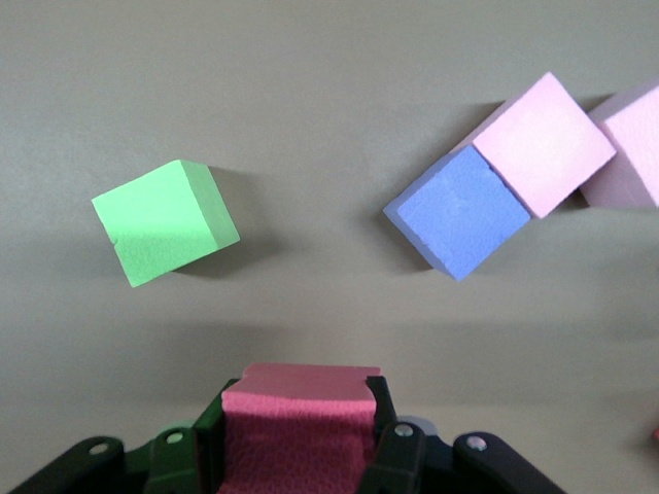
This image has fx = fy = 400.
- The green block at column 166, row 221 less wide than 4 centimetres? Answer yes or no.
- No
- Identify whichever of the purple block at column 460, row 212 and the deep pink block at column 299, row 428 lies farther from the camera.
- The purple block
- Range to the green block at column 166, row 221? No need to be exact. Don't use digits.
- Twenty-three centimetres
